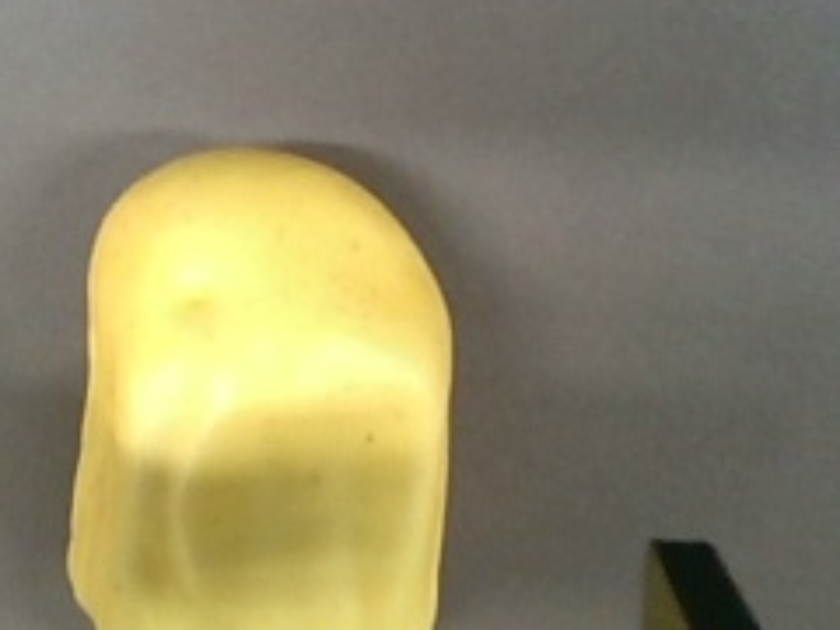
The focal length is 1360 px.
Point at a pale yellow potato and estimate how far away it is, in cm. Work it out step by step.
Position in the image: (267, 400)
Opposite edges: (81, 442), (447, 470)
Size in pixels = √((447 − 81)² + (470 − 442)²) = 367 px
True size ≈ 5.1 cm
Depth = focal length × true size / size in pixels = 1360 × 5.1 / 367 = 18.9 cm
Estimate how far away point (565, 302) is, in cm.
22.5
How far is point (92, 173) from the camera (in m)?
0.221
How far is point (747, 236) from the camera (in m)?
0.224
